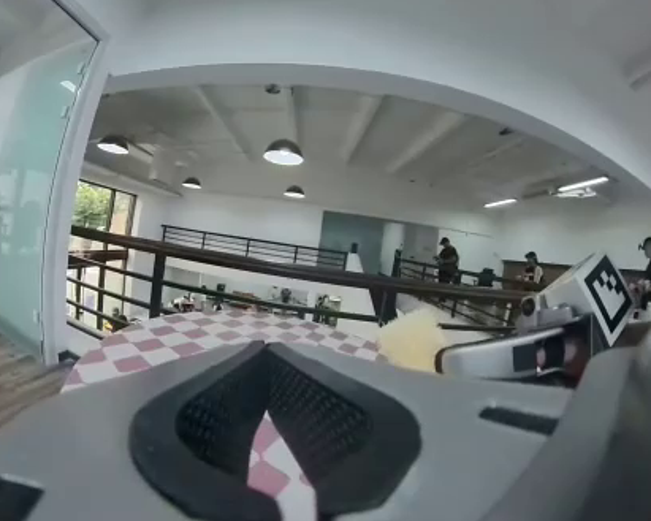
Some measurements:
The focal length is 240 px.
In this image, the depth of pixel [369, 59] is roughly 1.1 meters.
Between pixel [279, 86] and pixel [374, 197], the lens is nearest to pixel [279, 86].
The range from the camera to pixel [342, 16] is 1.1 meters.
